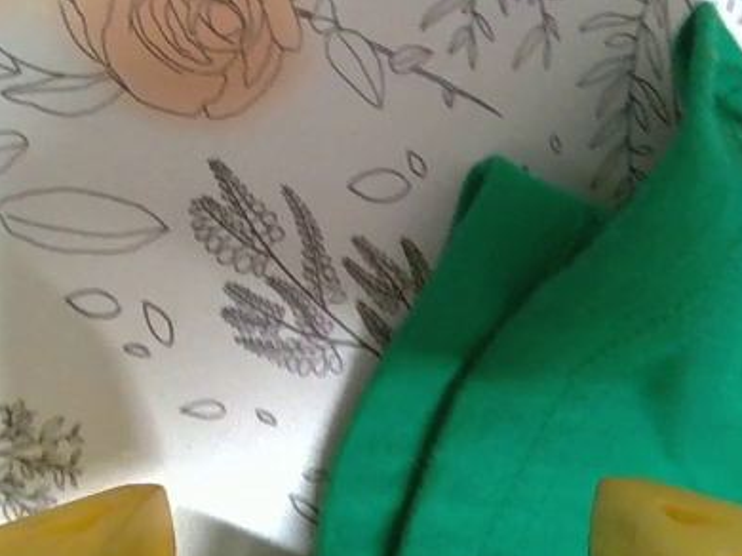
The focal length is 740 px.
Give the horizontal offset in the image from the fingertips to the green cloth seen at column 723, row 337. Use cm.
Right 5.6 cm.
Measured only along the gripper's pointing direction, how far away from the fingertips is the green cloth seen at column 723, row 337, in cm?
Around 3.2 cm.
